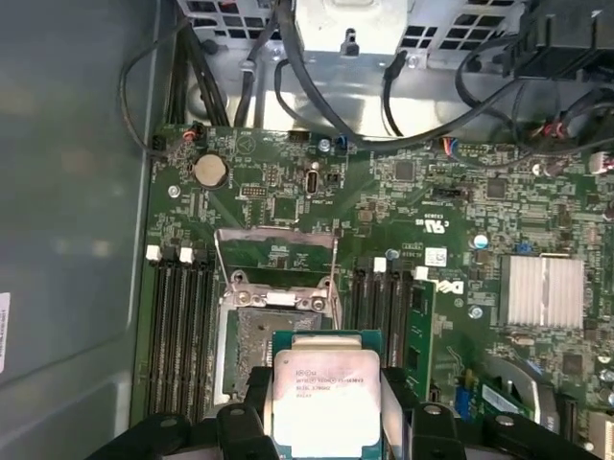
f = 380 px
To bring the coin battery near (208, 170) to the horizontal middle of the image, push it to the right.
To place the finned heatsink near (541, 291) at the cpu cover near (280, 298), the robot would have to move it horizontally to the left in the image.
The coin battery near (208, 170) is the target; the vertical direction the cpu cover near (280, 298) needs to travel in the image is up.
Vertical direction in the photo, the coin battery near (208, 170) to the finned heatsink near (541, 291): down.
